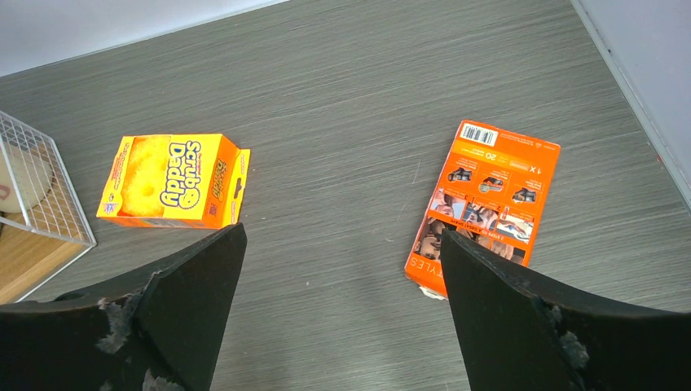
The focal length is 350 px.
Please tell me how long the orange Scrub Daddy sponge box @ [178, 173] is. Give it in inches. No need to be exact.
Roughly 6 inches.

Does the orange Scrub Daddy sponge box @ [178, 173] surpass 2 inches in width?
yes

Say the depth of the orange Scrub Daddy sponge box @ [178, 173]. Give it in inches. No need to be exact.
Approximately 15 inches.

